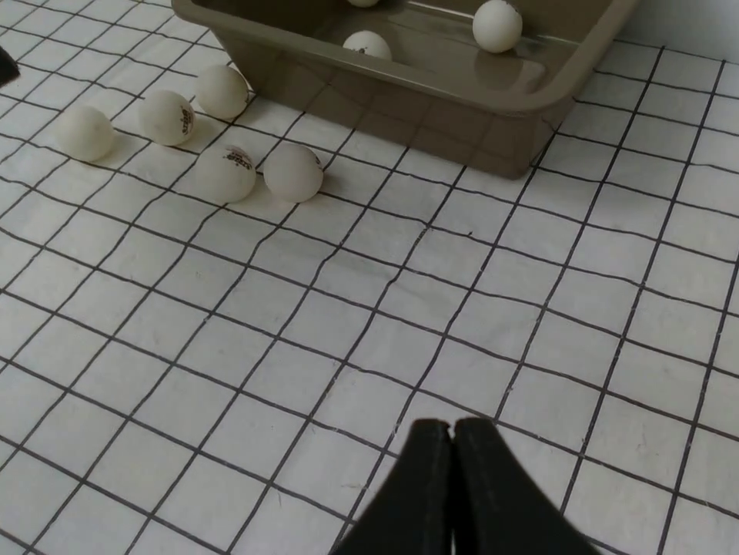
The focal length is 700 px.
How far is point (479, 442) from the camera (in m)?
0.104
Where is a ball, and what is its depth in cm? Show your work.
Pixel: (164, 109)
Opposite edges: (166, 91), (166, 145)
Span in pixels = 145 - 91 = 54 px
Real span ~ 4.0 cm
Depth = focal length * real span / span in pixels = 700 * 4.0 / 54 = 51.9 cm
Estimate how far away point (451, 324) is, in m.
0.430
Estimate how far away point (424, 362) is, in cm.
41.5
